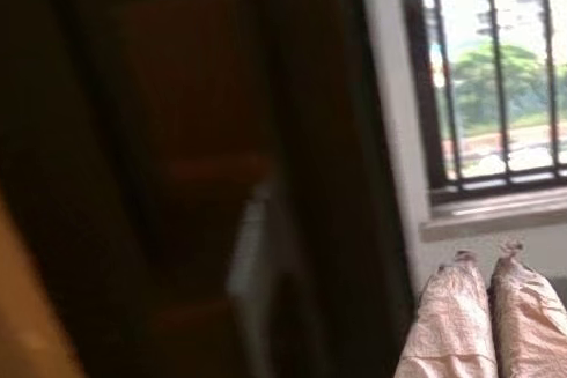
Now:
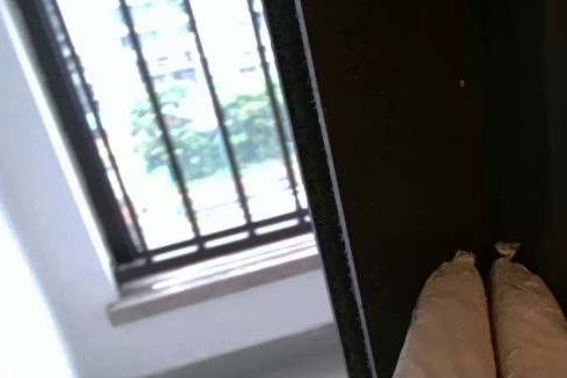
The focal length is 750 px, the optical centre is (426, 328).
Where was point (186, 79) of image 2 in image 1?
[530, 22]
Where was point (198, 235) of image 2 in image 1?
[507, 170]
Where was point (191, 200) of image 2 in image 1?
[508, 138]
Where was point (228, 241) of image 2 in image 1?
[532, 179]
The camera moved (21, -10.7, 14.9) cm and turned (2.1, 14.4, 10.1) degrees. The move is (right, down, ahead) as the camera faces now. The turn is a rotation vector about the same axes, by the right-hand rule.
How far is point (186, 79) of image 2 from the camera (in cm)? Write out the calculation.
Match in image 1: (530, 22)
Lens distortion: small
Without the rotation = (530, 22) rotated by (-2.1, -14.4, -10.1) degrees = (289, 55)
Parallax in x = 289 - 186 = 103 px
Pixels from centre = 289 - 426 = -137 px
Depth = (focal length * move right - pixels from centre * move ahead) / parallax = (750 * 21 - (-137) * 14.9) / 103 = (15750 - (-2041.3)) / 103 = 17791.3 / 103 = 172.7 cm
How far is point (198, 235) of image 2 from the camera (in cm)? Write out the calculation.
Match in image 1: (507, 170)
Lens distortion: small
Without the rotation = (507, 170) rotated by (-2.1, -14.4, -10.1) degrees = (292, 202)
Parallax in x = 292 - 198 = 94 px
Pixels from centre = 292 - 426 = -134 px
Depth = (focal length * move right - pixels from centre * move ahead) / parallax = (750 * 21 - (-134) * 14.9) / 94 = (15750 - (-1996.6)) / 94 = 17746.6 / 94 = 188.8 cm
